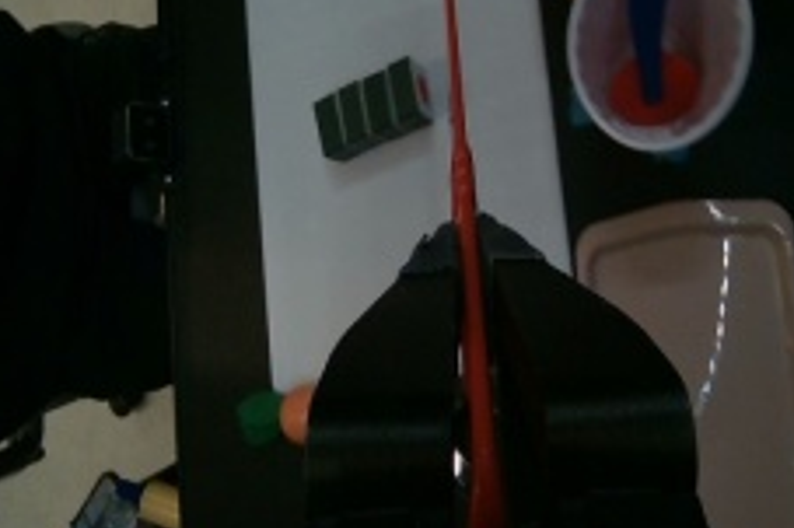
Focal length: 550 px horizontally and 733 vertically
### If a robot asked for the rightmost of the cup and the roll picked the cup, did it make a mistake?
no

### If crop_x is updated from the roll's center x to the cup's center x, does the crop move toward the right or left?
right

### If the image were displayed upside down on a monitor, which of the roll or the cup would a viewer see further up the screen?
the roll

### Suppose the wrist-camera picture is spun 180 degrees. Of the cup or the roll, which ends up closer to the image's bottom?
the cup

